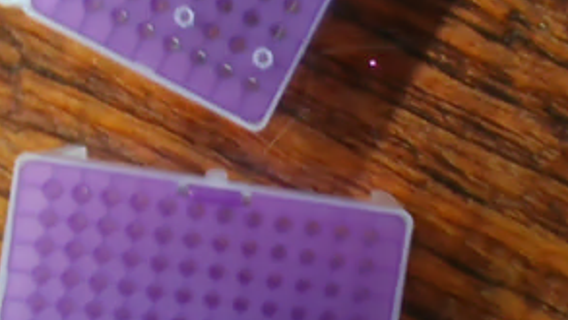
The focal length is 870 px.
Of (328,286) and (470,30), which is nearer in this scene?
(328,286)

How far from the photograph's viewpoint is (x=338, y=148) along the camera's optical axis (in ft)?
1.008

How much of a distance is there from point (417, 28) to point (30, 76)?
13.7 cm

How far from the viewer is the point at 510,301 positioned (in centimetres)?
31.1

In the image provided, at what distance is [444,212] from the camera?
30.8 cm

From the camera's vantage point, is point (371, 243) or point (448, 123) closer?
point (371, 243)

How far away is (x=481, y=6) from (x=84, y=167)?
0.473ft

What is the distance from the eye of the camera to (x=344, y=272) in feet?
0.899

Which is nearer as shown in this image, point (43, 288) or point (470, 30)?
point (43, 288)

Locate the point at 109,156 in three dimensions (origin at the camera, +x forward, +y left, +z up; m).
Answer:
(0.311, 0.062, 0.001)

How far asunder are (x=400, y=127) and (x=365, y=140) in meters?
0.013

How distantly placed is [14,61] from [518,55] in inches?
6.93

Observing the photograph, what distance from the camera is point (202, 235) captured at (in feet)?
0.893

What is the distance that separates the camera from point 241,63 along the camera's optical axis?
10.30 inches

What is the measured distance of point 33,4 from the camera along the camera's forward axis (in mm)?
261

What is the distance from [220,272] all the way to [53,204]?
56 mm

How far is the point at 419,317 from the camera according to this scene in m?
0.313

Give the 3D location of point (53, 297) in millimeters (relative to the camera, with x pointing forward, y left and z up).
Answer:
(275, 72, -43)

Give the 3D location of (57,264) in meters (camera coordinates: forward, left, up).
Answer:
(0.274, 0.071, -0.033)

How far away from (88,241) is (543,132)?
0.518ft

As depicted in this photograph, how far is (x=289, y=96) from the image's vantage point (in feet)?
1.004
